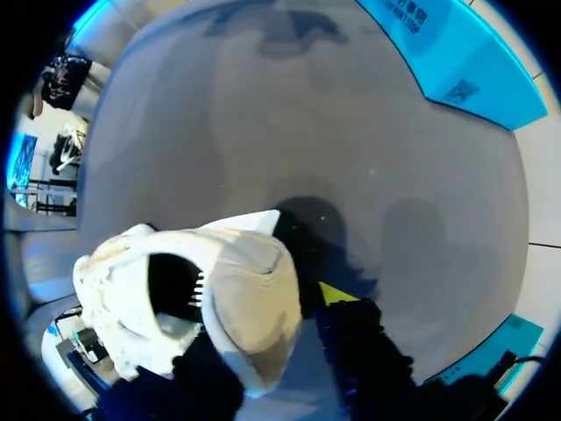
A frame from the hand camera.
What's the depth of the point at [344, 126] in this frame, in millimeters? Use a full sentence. The distance from the camera to the point at [344, 126] comes out to 153 millimetres.
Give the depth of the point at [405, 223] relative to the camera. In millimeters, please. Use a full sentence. The depth at the point at [405, 223] is 150 millimetres.
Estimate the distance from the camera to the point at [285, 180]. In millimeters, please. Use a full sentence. The point at [285, 180] lies at roughly 156 millimetres from the camera.
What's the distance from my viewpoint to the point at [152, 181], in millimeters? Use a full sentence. From the viewpoint of this photo, the point at [152, 181] is 165 millimetres away.
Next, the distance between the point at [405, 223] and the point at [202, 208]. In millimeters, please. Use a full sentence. The distance separating the point at [405, 223] and the point at [202, 208] is roughly 192 millimetres.
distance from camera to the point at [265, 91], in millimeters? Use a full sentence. Seen from the camera, the point at [265, 91] lies at a depth of 158 millimetres.
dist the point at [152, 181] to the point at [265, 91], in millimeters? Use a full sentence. distance from the point at [152, 181] to the point at [265, 91] is roughly 159 millimetres
